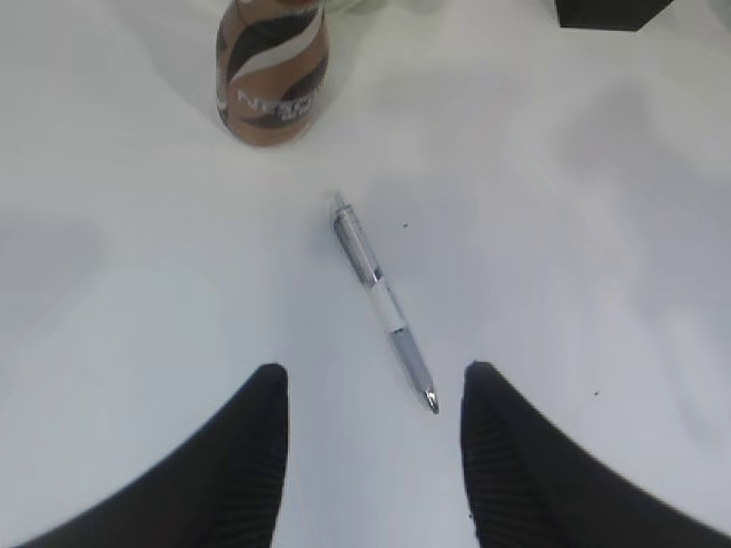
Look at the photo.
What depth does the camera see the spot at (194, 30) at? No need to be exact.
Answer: roughly 358 mm
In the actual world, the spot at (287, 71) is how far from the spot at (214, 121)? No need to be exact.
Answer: roughly 97 mm
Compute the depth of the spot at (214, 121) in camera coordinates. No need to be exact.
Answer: roughly 348 mm
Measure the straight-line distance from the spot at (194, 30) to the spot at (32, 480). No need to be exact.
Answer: roughly 272 mm
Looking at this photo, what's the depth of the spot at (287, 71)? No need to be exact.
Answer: roughly 269 mm
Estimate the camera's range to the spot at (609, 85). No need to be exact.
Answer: roughly 433 mm
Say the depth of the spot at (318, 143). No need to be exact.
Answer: roughly 363 mm
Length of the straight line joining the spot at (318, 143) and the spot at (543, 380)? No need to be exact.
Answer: roughly 212 mm
